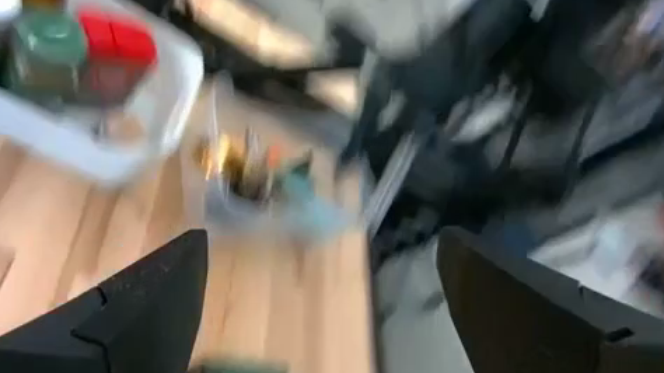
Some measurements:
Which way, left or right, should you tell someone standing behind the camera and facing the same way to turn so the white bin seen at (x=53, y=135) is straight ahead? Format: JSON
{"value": "left"}

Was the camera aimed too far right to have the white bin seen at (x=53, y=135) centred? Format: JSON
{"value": "yes"}

